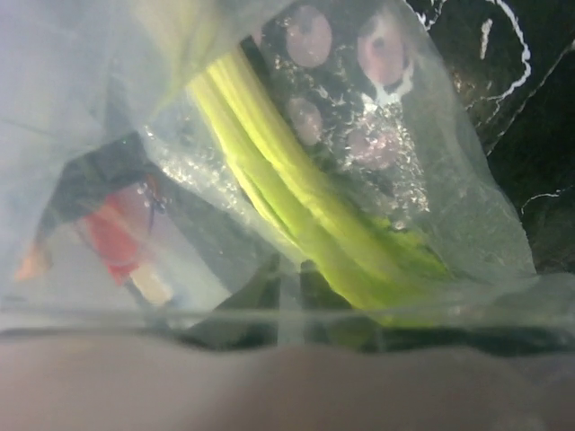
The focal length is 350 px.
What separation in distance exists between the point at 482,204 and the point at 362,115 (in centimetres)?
6.2

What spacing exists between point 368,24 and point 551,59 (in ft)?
0.22

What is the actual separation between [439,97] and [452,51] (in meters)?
0.02

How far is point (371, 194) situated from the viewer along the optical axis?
16.7cm

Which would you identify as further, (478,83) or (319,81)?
(319,81)

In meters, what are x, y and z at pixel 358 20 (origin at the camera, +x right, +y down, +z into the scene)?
(0.027, -0.080, 0.140)

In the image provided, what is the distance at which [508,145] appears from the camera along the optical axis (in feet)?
0.40

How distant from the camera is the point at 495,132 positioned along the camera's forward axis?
122mm

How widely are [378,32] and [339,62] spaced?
0.02 m

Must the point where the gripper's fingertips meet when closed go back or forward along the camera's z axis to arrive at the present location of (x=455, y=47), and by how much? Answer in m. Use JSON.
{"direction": "back", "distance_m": 0.031}

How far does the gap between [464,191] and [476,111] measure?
31mm

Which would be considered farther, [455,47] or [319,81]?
[319,81]

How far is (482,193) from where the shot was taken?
5.30 inches

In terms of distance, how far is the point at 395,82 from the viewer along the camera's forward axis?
13.9cm

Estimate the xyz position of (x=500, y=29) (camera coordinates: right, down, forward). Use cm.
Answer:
(6.4, -5.8, 10.7)

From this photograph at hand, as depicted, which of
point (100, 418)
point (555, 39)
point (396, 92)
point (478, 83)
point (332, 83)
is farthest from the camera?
point (332, 83)

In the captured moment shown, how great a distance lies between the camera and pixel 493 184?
13.0cm

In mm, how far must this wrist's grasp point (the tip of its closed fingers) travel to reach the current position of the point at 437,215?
67

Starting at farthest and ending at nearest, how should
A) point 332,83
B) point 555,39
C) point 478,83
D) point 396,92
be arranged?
1. point 332,83
2. point 396,92
3. point 478,83
4. point 555,39

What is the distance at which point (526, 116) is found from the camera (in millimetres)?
112

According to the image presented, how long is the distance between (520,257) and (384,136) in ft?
0.23

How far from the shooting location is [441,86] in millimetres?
128

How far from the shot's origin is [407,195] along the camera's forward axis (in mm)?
155

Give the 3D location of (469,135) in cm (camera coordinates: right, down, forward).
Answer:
(6.6, -3.1, 12.9)

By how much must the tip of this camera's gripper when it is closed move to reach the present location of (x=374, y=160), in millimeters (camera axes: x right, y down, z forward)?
(40, -46, 11)

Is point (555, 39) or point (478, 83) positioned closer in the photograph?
point (555, 39)
